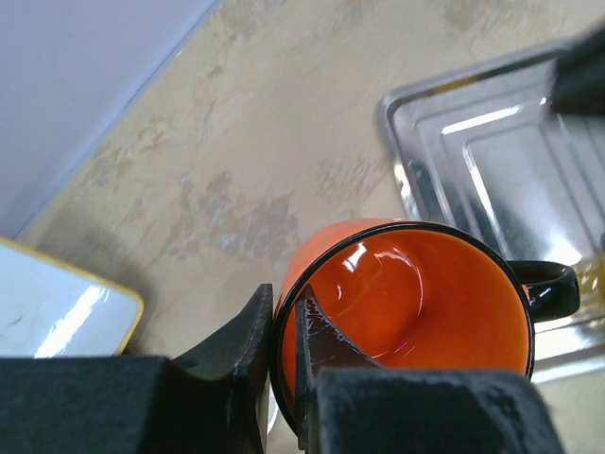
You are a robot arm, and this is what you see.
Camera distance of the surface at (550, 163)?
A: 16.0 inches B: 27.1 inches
A
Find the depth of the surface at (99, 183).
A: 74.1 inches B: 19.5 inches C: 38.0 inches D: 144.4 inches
B
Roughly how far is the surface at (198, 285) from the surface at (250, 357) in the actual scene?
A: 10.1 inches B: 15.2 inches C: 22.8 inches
B
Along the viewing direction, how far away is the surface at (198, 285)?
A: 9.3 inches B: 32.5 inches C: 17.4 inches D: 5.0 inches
C
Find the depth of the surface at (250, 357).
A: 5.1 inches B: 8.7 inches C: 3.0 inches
C
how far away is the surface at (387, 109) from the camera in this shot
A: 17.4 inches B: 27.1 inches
A
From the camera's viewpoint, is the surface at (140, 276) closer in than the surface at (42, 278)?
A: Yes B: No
B
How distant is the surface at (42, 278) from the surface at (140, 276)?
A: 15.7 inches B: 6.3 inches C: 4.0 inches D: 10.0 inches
C
